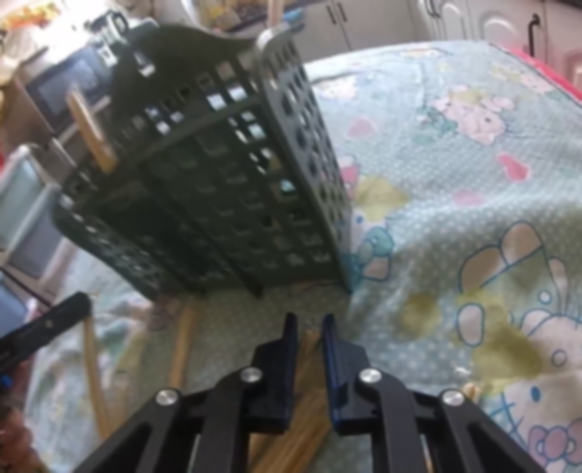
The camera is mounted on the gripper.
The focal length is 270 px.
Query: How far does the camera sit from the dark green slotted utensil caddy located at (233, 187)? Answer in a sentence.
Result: The dark green slotted utensil caddy located at (233, 187) sits 4.0 inches from the camera.
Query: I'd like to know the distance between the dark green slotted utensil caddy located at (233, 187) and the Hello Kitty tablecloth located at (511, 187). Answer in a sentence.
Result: The Euclidean distance from the dark green slotted utensil caddy located at (233, 187) to the Hello Kitty tablecloth located at (511, 187) measures 6.6 inches.
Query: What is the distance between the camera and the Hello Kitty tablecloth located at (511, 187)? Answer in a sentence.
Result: Seen from the camera, the Hello Kitty tablecloth located at (511, 187) lies at a depth of 5.2 inches.
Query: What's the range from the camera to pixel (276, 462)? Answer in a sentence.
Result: The scene depth at pixel (276, 462) is 3.7 inches.
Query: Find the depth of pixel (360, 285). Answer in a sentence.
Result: The estimated depth of pixel (360, 285) from the camera is 5.5 inches.
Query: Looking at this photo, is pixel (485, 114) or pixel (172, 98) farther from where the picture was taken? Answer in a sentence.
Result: Of pixel (485, 114) and pixel (172, 98), the one farther from the camera is pixel (485, 114).
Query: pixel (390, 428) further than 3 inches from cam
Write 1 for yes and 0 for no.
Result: 0
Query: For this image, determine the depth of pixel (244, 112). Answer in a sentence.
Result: In camera coordinates, pixel (244, 112) has a depth of 2.9 inches.
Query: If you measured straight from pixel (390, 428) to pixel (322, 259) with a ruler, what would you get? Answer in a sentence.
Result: The 3D distance between pixel (390, 428) and pixel (322, 259) comes to 3.5 inches.
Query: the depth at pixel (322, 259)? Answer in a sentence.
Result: From the lens, pixel (322, 259) is about 5.2 inches away.
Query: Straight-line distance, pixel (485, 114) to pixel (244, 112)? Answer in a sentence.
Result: From pixel (485, 114) to pixel (244, 112) it is 9.3 inches.
